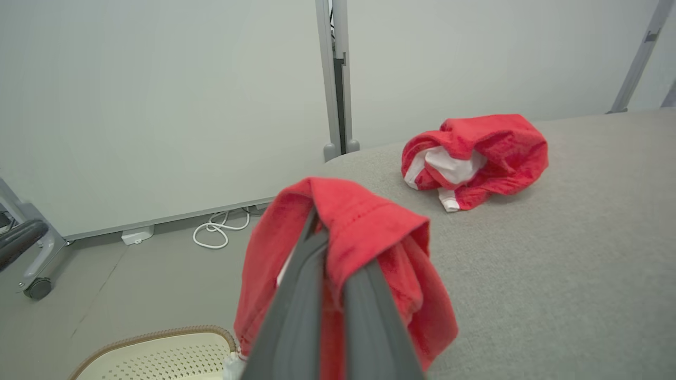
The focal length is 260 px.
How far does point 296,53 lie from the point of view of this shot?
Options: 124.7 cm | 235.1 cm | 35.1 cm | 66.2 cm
66.2 cm

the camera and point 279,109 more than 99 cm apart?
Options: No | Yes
No

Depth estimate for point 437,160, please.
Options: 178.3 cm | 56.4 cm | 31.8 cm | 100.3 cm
31.8 cm

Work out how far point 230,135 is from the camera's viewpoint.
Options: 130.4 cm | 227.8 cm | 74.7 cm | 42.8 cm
74.7 cm

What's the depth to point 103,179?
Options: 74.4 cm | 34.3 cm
74.4 cm

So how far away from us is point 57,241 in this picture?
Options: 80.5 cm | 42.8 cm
80.5 cm

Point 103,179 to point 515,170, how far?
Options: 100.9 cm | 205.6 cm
100.9 cm

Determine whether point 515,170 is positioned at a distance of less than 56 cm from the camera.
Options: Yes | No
Yes

